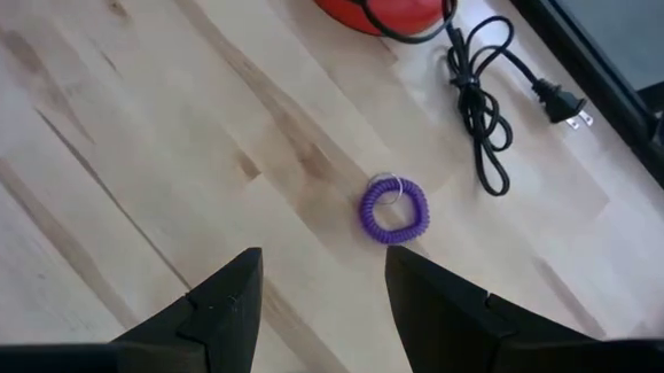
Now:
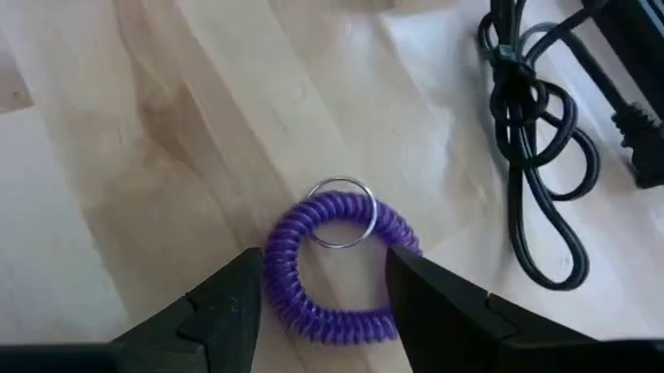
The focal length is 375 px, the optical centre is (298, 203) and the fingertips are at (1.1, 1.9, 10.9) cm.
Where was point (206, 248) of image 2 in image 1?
[346, 215]
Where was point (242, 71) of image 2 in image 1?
[334, 126]
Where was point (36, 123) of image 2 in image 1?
[264, 180]
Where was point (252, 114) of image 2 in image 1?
[345, 147]
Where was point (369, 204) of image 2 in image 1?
[397, 182]
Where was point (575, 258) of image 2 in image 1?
[503, 181]
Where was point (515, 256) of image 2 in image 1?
[480, 182]
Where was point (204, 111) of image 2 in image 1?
[325, 153]
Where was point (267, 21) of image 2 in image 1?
[335, 92]
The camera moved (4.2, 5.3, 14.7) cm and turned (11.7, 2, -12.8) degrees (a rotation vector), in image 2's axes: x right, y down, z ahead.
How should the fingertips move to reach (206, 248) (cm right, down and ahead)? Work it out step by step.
Same point in image 1: (346, 215)
Lens distortion: small
Corrected for the turn = (346, 215) rotated by (-11.7, -2, 12.8) degrees = (321, 302)
Disparity in x = 321 - 206 = 115 px
Pixels from centre = 321 - 298 = 23 px
Depth = (focal length * move right - pixels from centre * move ahead) / disparity = (375 * 4.2 - 23 * 14.7) / 115 = (1575 - 338.1) / 115 = 1236.9 / 115 = 10.8 cm
Right of the camera = (x - centre x) * depth / focal length = (206 - 298) * 10.8 / 375 = -2.6 cm
Down from the camera = (y - centre y) * depth / focal length = (248 - 203) * 10.8 / 375 = 1.3 cm
From the fingertips = (right, down, depth) - fingertips = (-2.6, 1.3, 10.8) - (1.1, 1.9, 10.9) = (-3.7, -0.6, -0.1) cm
Would closing now pinch that exact spot? maybe
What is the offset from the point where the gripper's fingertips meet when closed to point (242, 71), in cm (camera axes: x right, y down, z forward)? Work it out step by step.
Same point in image 1: (334, 126)
Lens distortion: small
Corrected for the turn = (334, 126) rotated by (-11.7, -2, 12.8) degrees = (328, 211)
Disparity in y = 211 - 71 = 140 px
Pixels from centre = 211 - 203 = 8 px
Depth = (focal length * move down - pixels from centre * move ahead) / disparity = (375 * 5.3 - 8 * 14.7) / 140 = (1987.5 - 117.6) / 140 = 1869.9 / 140 = 13.4 cm
Right of the camera = (x - centre x) * depth / focal length = (242 - 298) * 13.4 / 375 = -2.0 cm
Down from the camera = (y - centre y) * depth / focal length = (71 - 203) * 13.4 / 375 = -4.7 cm
From the fingertips = (right, down, depth) - fingertips = (-2.0, -4.7, 13.4) - (1.1, 1.9, 10.9) = (-3.1, -6.6, 2.5) cm
Would closing now pinch that exact spot? no
